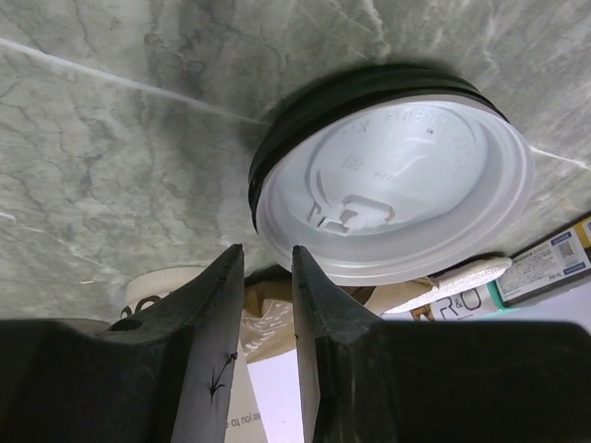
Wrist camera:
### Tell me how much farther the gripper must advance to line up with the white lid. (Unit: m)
0.018 m

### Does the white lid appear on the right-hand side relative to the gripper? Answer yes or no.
yes

